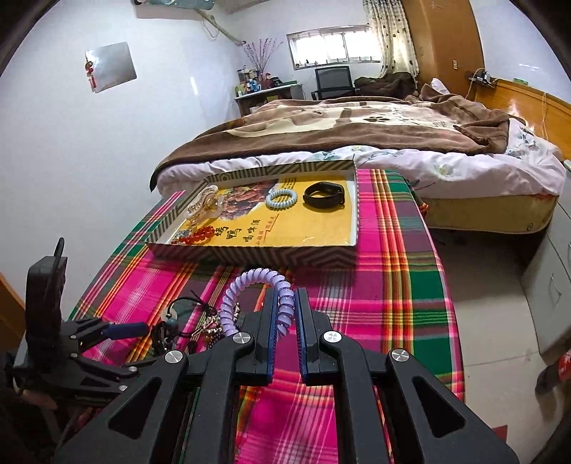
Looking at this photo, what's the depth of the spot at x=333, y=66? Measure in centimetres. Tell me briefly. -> I'd estimate 203.1cm.
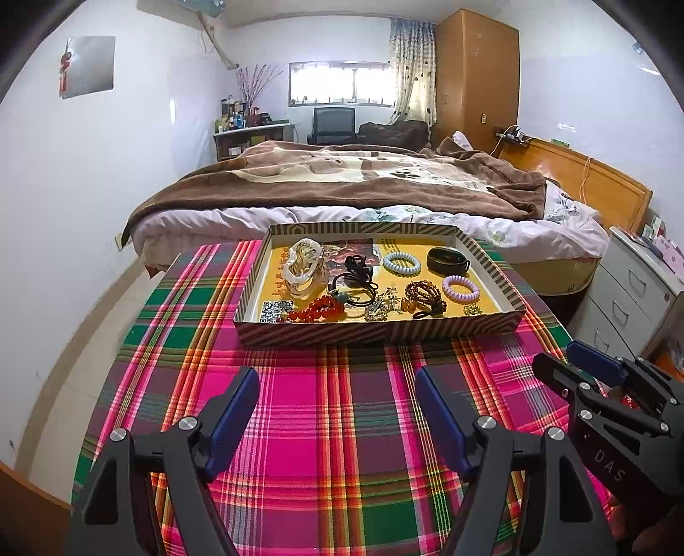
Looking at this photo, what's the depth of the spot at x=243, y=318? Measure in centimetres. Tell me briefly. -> I'd estimate 26.5cm.
